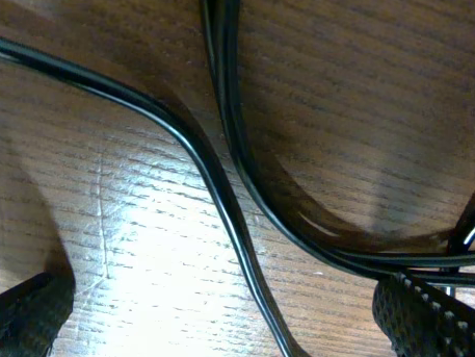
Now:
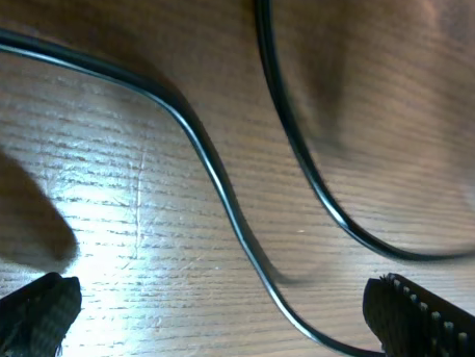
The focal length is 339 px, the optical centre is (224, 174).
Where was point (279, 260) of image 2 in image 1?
[289, 305]
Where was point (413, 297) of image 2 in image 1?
on the gripper
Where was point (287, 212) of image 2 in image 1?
[297, 246]
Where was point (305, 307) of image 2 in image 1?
out of view
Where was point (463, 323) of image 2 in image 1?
on the gripper
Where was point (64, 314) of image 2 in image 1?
on the gripper
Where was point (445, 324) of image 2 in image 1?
on the gripper
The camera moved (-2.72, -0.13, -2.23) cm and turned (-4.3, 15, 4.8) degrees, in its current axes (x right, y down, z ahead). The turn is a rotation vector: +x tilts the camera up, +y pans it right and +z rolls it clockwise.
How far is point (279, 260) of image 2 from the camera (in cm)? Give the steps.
In image 1: (289, 305)
Lens distortion: small
With the camera's turn undone = (289, 305) rotated by (4.3, -15, -4.8) degrees = (208, 272)
Shift in x = 208 - 279 = -71 px
Pixels from centre = 208 - 224 = -16 px
Depth = (focal length * move right - pixels from centre * move ahead) / shift = (339 * (-2.72) - (-16) * (-2.23)) / (-71) = (-922.08 - 35.68) / (-71) = -957.76 / (-71) = 13.5 cm
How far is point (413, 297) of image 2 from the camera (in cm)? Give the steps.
In image 1: it moves with the camera, so can't triangulate
Depth by eye ~ 8.0 cm
